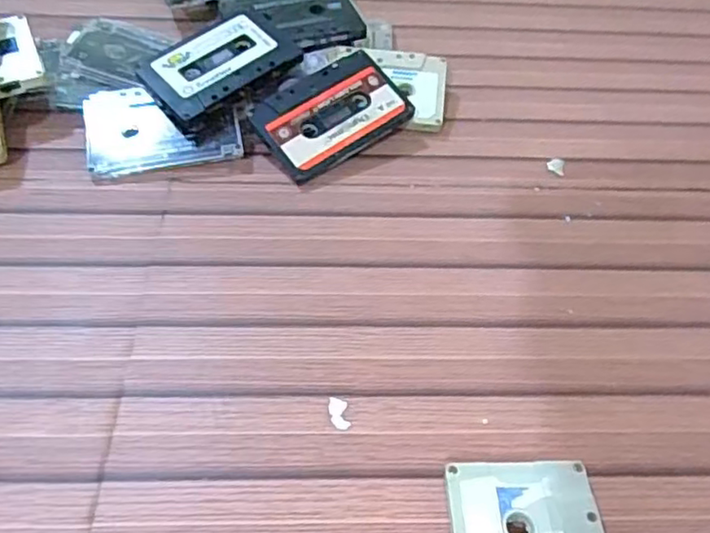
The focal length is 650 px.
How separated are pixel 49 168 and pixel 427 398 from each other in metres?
0.293

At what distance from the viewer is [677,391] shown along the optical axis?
13.39 inches

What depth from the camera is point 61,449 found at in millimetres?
303

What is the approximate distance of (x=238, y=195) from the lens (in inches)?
16.46

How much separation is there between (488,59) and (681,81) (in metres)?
0.152

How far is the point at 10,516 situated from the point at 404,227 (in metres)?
0.255

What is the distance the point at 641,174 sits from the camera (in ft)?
1.467

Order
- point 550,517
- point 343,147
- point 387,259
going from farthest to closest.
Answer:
point 343,147, point 387,259, point 550,517

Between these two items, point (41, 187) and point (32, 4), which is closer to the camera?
point (41, 187)

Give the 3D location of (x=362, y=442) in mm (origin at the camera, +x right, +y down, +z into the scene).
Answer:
(4, 85, 309)

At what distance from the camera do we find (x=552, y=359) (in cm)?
34.6

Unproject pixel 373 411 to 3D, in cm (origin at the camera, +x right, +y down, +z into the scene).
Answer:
(0.9, 7.2, 32.0)

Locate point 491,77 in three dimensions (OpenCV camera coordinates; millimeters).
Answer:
(108, -150, 510)

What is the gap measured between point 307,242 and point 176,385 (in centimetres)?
11.8

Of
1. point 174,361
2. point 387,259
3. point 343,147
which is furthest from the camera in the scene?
point 343,147

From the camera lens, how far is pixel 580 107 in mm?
489

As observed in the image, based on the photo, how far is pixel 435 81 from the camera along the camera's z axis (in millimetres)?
474

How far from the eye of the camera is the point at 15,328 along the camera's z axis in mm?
346

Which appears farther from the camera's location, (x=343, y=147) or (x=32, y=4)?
(x=32, y=4)

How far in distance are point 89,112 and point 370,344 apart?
255mm

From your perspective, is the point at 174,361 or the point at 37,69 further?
the point at 37,69

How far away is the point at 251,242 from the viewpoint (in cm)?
39.4

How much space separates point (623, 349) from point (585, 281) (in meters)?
0.048
